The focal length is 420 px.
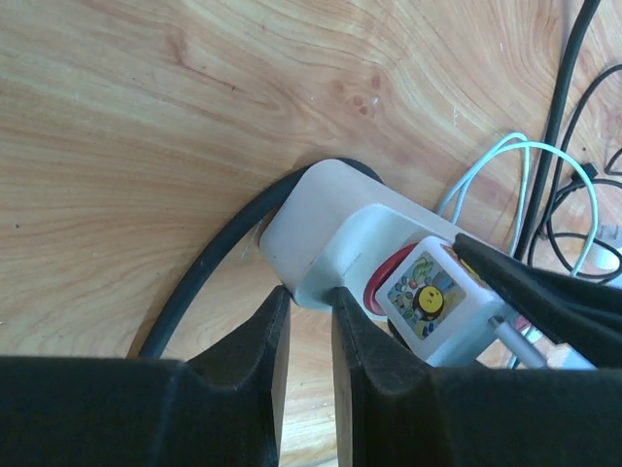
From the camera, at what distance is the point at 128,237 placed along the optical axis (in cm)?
12.4

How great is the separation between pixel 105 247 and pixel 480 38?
179 mm

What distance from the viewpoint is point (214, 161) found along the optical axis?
13.2 cm

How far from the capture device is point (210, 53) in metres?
0.117

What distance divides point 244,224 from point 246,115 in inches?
1.44

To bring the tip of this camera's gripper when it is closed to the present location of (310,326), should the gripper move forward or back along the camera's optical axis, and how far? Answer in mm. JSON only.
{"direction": "forward", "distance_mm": 50}

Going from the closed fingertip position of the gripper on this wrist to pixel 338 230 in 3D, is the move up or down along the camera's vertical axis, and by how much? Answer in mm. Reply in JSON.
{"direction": "up", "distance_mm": 21}

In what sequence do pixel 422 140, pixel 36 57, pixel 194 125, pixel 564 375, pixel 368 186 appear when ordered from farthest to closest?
pixel 422 140 → pixel 368 186 → pixel 194 125 → pixel 36 57 → pixel 564 375

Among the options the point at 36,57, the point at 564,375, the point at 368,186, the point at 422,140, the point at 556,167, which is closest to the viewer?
the point at 564,375

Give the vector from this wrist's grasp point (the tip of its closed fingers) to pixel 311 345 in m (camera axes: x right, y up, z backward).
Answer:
(0.000, -0.035, -0.057)

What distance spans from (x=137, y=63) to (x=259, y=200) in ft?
0.189

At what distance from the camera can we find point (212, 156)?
13.0cm

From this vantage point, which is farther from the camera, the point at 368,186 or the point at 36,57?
the point at 368,186

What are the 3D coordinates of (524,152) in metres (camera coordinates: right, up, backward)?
(0.136, 0.052, -0.266)

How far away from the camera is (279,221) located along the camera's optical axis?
0.490ft

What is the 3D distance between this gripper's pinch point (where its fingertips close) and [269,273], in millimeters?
25

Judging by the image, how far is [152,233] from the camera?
0.128 meters

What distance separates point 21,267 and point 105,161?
0.035m

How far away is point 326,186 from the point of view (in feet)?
0.460

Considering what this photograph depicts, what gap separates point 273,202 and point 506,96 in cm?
15.5

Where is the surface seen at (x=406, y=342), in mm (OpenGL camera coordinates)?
(32, -37, -140)

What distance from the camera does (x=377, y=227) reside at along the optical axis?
0.459 feet

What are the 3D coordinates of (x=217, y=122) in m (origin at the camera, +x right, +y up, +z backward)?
(-0.028, 0.033, -0.127)

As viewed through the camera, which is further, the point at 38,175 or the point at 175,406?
the point at 38,175

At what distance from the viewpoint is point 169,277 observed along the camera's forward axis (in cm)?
13.9

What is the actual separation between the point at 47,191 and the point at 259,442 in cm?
8.3
